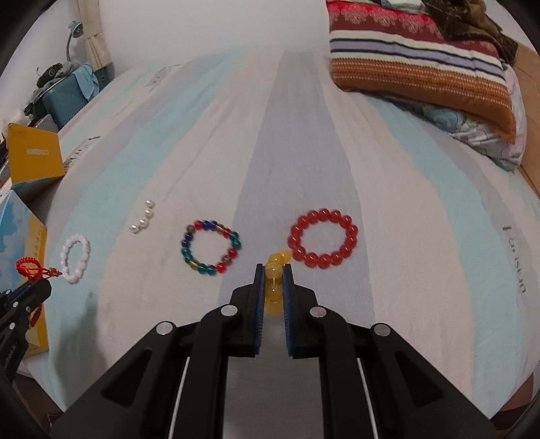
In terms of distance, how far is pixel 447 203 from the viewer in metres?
0.253

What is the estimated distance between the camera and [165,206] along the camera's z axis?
239 mm

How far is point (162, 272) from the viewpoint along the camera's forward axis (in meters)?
0.188

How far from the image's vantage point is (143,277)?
183 millimetres

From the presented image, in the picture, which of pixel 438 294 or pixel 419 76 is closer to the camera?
pixel 438 294

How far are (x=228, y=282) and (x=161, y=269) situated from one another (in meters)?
0.074

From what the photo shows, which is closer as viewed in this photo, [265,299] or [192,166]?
[265,299]

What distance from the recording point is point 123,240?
206 mm

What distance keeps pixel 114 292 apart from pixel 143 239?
0.242 feet

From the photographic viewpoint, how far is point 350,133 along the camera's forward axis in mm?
364

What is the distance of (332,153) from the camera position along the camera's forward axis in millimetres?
316

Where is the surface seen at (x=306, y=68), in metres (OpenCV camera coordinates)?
(0.118, -0.568, 0.623)

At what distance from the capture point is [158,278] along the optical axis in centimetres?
18.4

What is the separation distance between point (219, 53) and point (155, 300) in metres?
1.088

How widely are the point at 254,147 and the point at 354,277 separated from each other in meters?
0.245

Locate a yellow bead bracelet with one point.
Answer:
(275, 270)

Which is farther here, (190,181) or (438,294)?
(190,181)

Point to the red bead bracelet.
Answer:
[322,238]

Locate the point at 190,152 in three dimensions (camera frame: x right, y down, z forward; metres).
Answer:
(-0.142, -0.112, 0.313)
